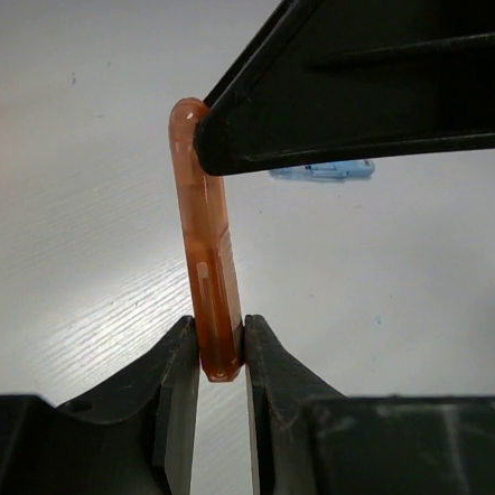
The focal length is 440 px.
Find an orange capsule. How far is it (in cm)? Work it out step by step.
Location: (199, 190)
Edges: (187, 98), (227, 380)
Size in pixels = √((227 − 187)² + (380 − 98)²) = 285 px
Actual size ≈ 7.9 cm
Distance from the camera = focal length × actual size / size in pixels = 440 × 7.9 / 285 = 12.2 cm
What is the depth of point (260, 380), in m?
0.088
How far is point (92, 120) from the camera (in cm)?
41.1
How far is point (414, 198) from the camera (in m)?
0.476
